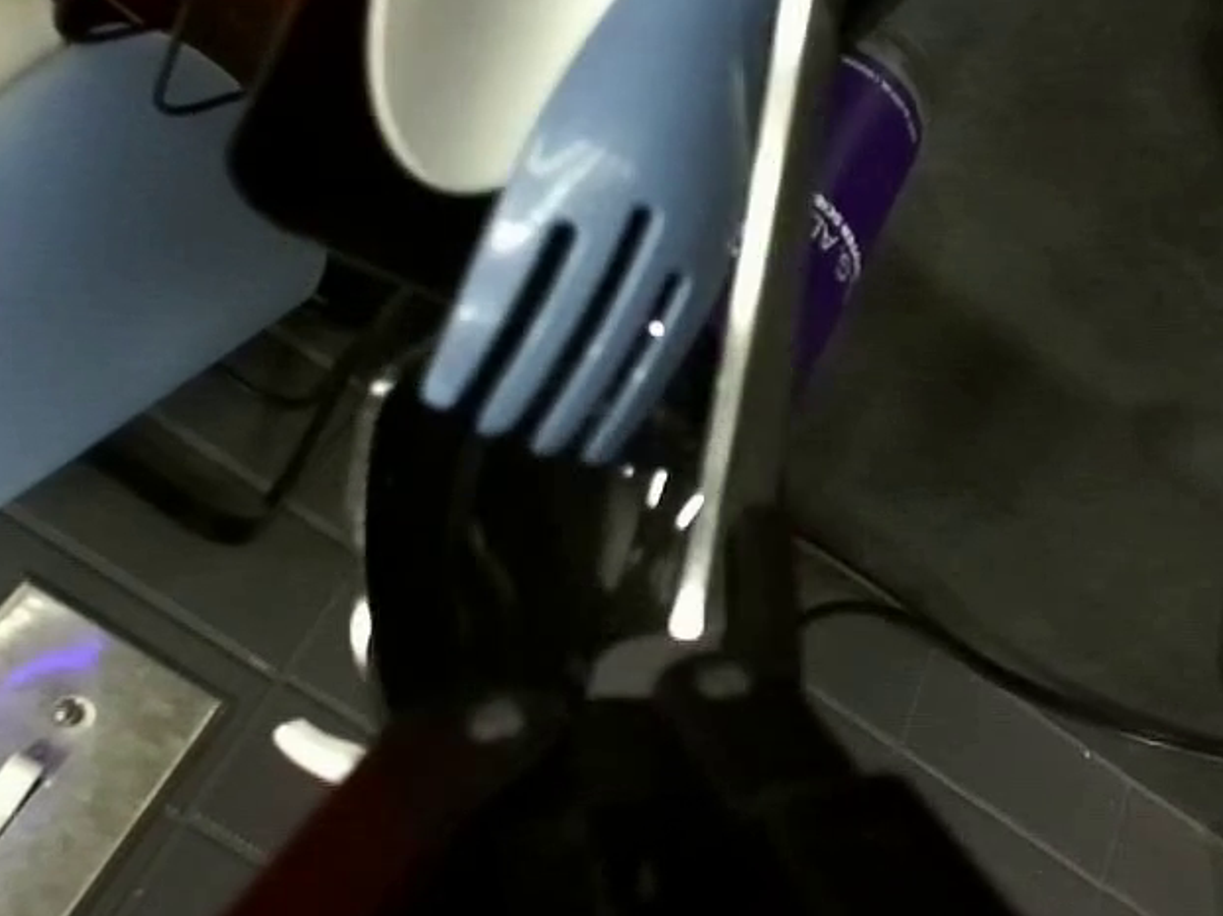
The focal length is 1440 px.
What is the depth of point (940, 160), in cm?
37.4
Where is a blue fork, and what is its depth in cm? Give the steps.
Pixel: (606, 242)
Edge pixels: (579, 52), (752, 137)
Size in the image = √((752 - 579)² + (137 - 52)²) = 193 px
Actual size ≈ 2.2 cm
Distance = focal length · actual size / size in the image = 1440 · 2.2 / 193 = 16.4 cm
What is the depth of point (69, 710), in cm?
39.6
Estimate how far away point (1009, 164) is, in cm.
36.7
